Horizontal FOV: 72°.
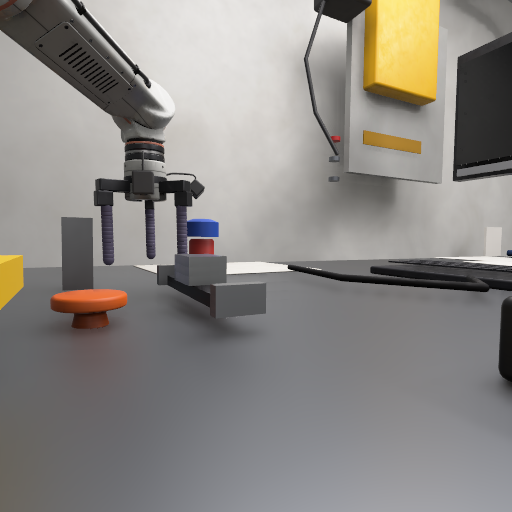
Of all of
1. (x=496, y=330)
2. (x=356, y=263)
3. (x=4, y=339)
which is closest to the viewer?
(x=4, y=339)

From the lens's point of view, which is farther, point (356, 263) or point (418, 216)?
point (418, 216)

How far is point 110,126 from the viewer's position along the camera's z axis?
1.535 metres

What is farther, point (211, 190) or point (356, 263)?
point (211, 190)

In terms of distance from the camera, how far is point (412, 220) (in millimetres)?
2428

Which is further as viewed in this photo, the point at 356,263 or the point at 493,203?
the point at 493,203

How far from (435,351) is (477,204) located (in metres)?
2.941

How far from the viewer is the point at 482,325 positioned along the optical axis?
40.5cm

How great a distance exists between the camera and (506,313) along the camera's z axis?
0.788ft

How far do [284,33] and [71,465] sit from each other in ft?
7.165

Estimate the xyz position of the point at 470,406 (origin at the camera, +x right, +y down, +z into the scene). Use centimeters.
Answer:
(12.6, 8.8, 20.7)

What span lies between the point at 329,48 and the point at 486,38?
1.556m

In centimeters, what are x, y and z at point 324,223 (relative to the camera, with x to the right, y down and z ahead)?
(40.4, -19.2, 208.7)

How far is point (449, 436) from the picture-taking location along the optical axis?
0.175 meters

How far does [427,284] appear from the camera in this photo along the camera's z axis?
601 millimetres

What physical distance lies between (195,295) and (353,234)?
1884mm

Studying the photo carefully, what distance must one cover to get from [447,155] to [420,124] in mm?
693

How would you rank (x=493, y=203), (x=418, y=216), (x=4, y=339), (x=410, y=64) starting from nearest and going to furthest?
1. (x=4, y=339)
2. (x=410, y=64)
3. (x=418, y=216)
4. (x=493, y=203)

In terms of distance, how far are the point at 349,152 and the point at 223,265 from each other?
1539mm

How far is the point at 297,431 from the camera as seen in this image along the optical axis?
178 millimetres

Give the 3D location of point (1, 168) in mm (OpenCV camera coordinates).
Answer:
(-983, -338, 1367)

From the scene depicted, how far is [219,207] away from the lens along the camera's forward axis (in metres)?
1.783

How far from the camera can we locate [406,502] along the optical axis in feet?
0.430
